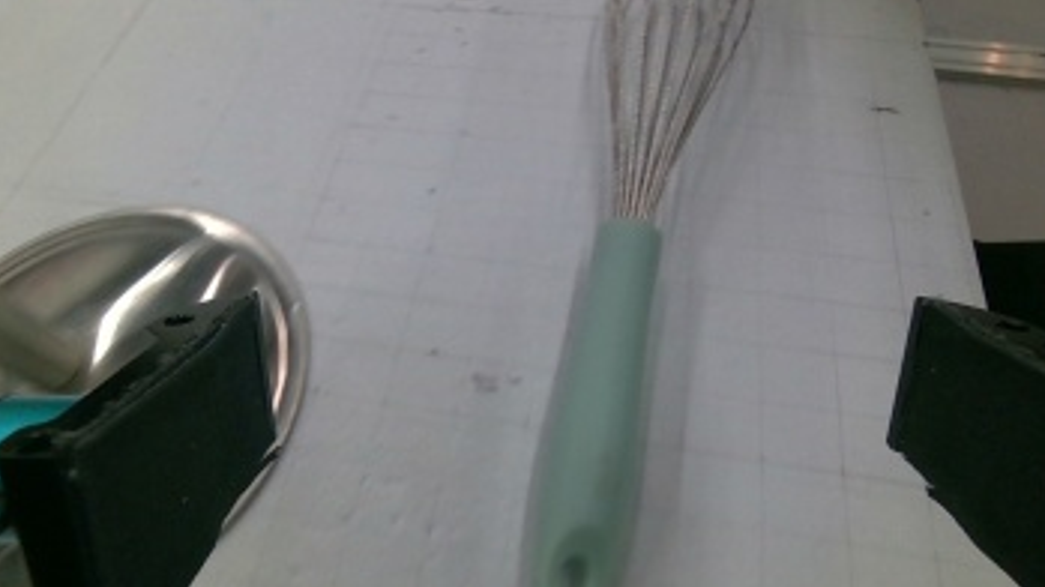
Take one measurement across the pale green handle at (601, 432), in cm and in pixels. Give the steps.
True size: about 2.7 cm
Edges: (547, 425), (642, 439)
Apparent size = sqrt((642 - 547)^2 + (439 - 425)^2) = 96 px
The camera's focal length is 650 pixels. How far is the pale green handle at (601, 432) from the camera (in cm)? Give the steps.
Distance = focal length * true size / apparent size = 650 * 2.7 / 96 = 18.3 cm
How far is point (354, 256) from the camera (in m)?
0.24
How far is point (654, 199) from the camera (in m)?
0.24
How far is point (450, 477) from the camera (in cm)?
19.5
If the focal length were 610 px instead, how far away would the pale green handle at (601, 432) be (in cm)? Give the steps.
Distance = focal length * true size / apparent size = 610 * 2.7 / 96 = 17.2 cm
